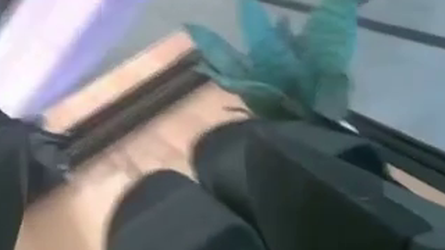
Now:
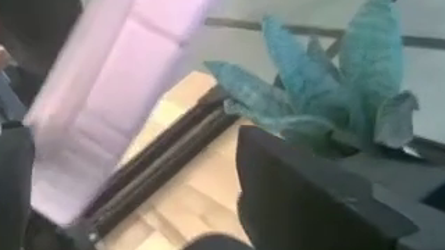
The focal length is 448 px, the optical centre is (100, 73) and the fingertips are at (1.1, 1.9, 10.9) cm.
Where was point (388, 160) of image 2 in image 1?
[318, 127]
